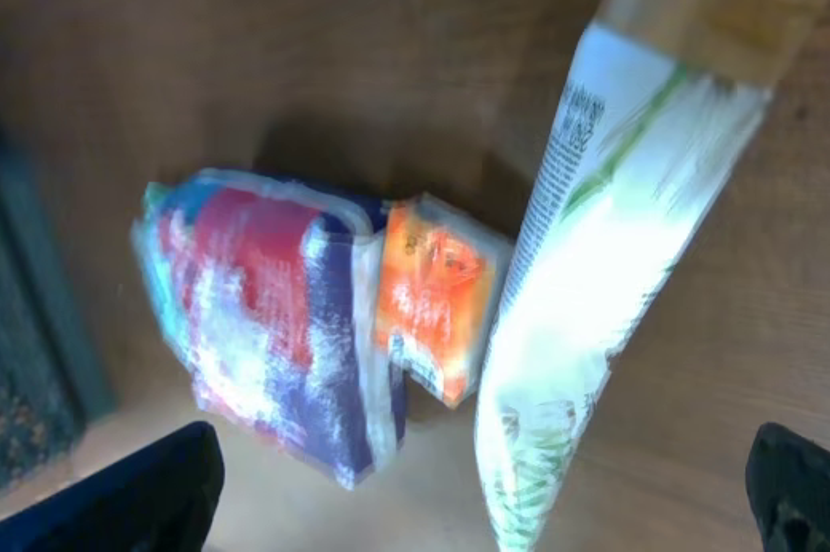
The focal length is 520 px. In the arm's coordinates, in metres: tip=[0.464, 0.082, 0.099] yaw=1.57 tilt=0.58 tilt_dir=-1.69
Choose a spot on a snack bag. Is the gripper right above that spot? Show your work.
Snack bag: at (444, 256)
Spot straight below the gripper: (605, 318)
Gap right in the picture ≈ -0.069 m
Gap up in the picture ≈ 0.000 m
Picture right, in the arm's axes = (cos(yaw), sin(yaw)) = (cos(1.57), sin(1.57)) = (0.001, 1.000)
Picture up, in the arm's axes = (-sin(yaw), cos(yaw)) = (-1.000, 0.001)
Move = gap right × picture right + gap up × picture up = -0.069 × (0.001, 1.000) + 0.000 × (-1.000, 0.001) = (0.000, -0.069) m
New position = tip + move = (0.464, 0.082) + (0.000, -0.069) = (0.464, 0.013) m
Distance to move = √(0.000² + (-0.069)²) = 0.069 m
Lined up (within 0.02 m)? 0.069 ≥ 0.02, so no
